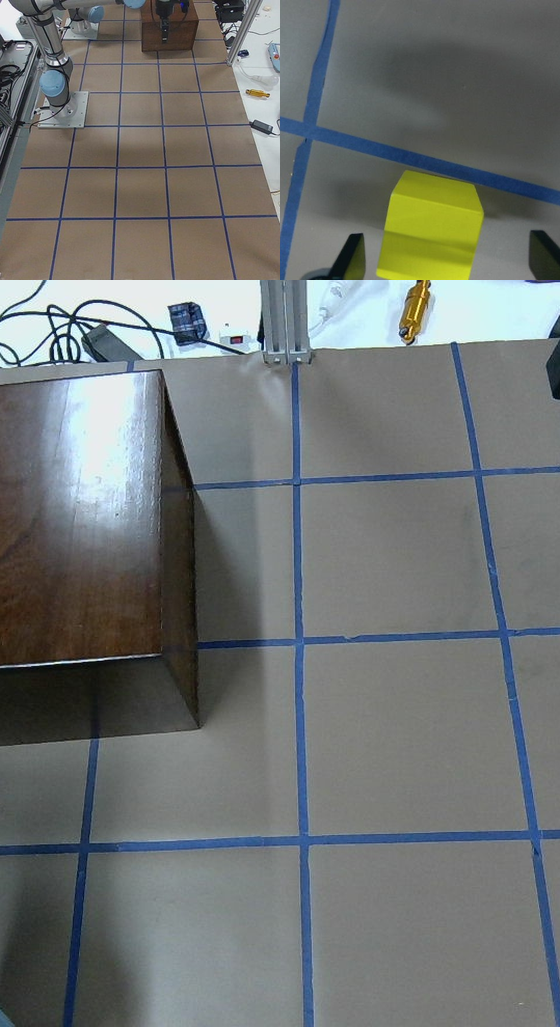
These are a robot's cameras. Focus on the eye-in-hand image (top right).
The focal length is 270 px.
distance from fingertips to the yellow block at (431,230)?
My estimate: 26 mm.

